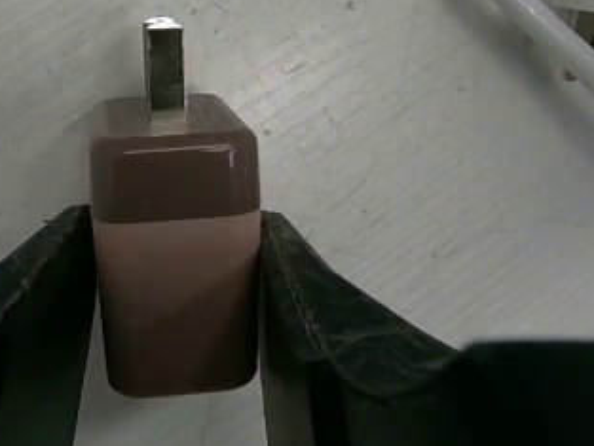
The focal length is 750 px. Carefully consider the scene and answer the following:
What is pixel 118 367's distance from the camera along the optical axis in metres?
0.13

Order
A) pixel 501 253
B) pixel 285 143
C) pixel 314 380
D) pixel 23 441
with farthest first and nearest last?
pixel 501 253 → pixel 285 143 → pixel 23 441 → pixel 314 380

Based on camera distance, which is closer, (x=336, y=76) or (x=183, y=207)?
(x=183, y=207)

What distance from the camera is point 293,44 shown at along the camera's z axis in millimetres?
158

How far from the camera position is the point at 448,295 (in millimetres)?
193

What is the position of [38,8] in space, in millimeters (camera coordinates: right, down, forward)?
(-49, -41, 135)

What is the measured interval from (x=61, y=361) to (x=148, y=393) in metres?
0.02

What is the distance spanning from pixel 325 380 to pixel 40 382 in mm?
49

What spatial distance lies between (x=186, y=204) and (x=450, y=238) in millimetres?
90

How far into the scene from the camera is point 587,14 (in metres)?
0.17

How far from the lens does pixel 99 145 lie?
0.373 feet

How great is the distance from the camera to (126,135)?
11.4 cm

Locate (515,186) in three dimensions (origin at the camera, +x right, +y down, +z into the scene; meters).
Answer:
(0.053, -0.009, 0.192)

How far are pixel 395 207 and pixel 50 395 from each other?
97 mm

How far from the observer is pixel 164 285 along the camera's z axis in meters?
0.12

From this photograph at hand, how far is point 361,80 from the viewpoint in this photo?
0.17 meters

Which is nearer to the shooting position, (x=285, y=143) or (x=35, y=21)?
(x=35, y=21)

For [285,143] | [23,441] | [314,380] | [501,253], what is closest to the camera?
[314,380]

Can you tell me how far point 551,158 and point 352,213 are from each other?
0.06 metres

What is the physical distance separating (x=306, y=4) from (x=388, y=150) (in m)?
0.04

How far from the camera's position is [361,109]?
169mm

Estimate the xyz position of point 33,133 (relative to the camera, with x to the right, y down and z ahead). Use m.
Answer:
(-0.052, -0.017, 0.141)
